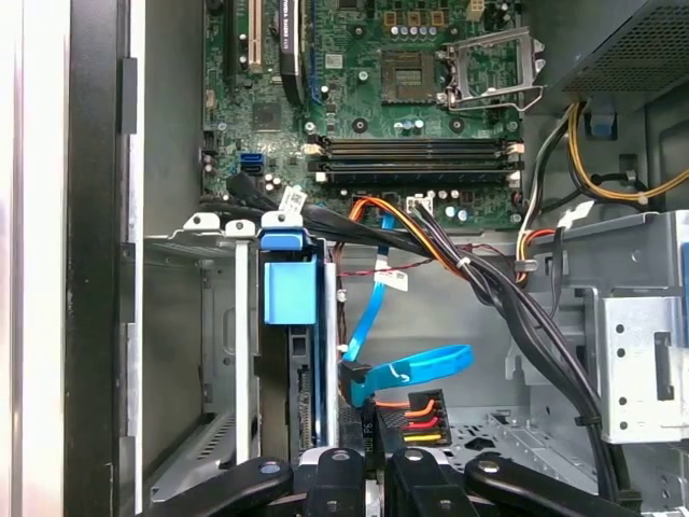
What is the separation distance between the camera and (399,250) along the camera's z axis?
0.283m

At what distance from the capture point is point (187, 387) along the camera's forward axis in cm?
28.8

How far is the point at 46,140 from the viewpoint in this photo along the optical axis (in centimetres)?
34.2

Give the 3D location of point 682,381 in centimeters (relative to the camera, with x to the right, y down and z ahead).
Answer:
(14.3, 5.0, 17.8)

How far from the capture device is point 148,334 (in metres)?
0.230

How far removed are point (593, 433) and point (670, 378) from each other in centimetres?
4.5

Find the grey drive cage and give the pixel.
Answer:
[220,324]

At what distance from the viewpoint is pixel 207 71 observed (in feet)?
1.072

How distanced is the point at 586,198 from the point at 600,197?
4.6 cm

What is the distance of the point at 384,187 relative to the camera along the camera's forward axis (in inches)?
12.52

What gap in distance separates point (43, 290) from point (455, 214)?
0.329 meters

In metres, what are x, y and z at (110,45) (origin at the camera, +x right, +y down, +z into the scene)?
(-0.092, -0.086, 0.167)

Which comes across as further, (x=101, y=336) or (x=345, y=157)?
(x=345, y=157)

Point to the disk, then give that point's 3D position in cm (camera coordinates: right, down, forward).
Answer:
[304, 401], at (-1.6, 5.9, 18.4)

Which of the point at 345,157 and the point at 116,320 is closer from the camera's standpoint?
the point at 116,320

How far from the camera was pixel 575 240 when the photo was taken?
25.5 centimetres

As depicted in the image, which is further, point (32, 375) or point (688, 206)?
point (32, 375)

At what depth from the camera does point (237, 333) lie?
182 millimetres

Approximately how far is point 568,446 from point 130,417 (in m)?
0.255
